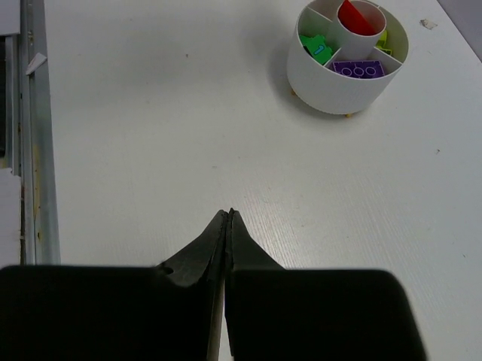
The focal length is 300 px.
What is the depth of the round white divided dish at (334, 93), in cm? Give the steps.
Actual span ≈ 14.0 cm
Opposite edges: (292, 40), (398, 71)
Apparent span = √((398 - 292)² + (71 - 40)²) = 110 px
Depth = focal length · actual span / apparent span = 300 · 14.0 / 110 = 38.2 cm
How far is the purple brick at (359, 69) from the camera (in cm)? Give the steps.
Actual span ≈ 6.2 cm
Opposite edges: (334, 69), (382, 69)
Apparent span = 382 - 334 = 48 px
Depth = focal length · actual span / apparent span = 300 · 6.2 / 48 = 38.8 cm
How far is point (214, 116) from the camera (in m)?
0.428
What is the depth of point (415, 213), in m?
0.394
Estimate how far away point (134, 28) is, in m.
0.481
